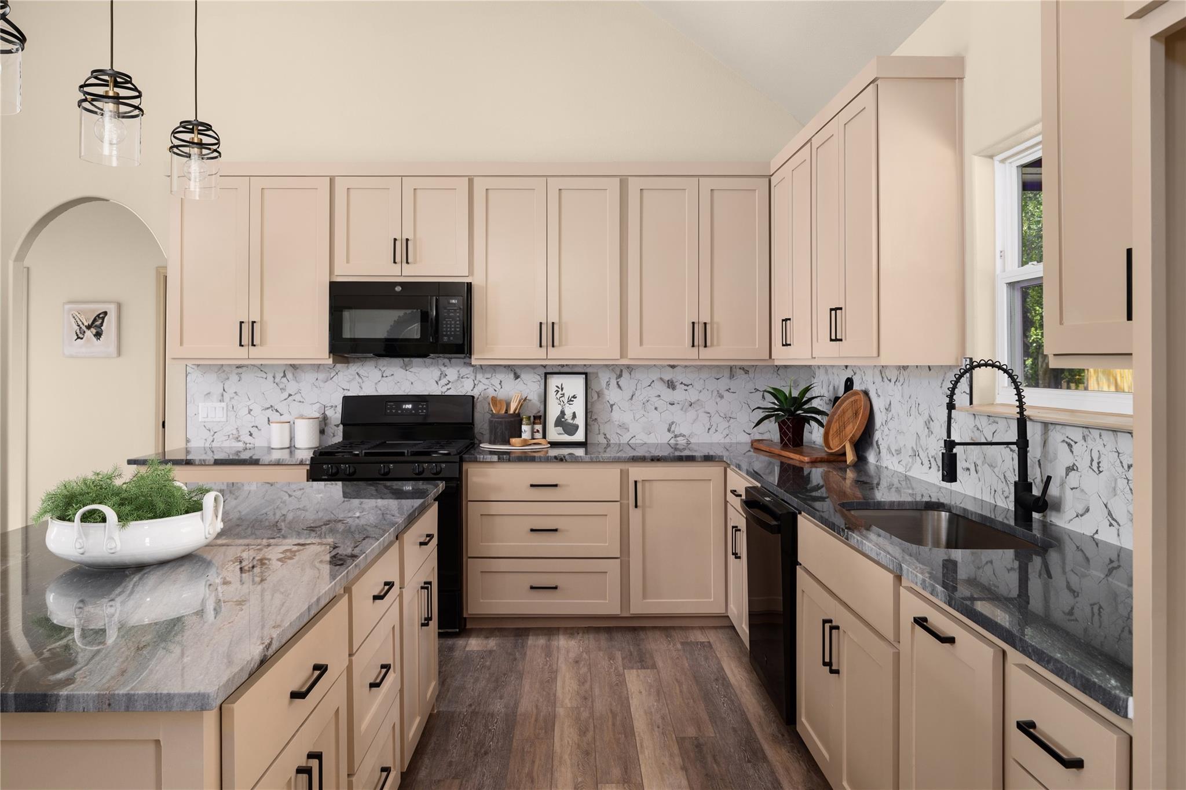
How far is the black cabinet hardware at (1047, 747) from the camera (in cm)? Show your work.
Opposite edges: (1017, 720), (1081, 769)
Physical span ≈ 12.8 cm
Span in the image = √((1081 - 1017)² + (769 - 720)²) = 81 px
Focal length ≈ 790 px
Distance = focal length × physical span / span in the image = 790 × 12.8 / 81 = 124.8 cm
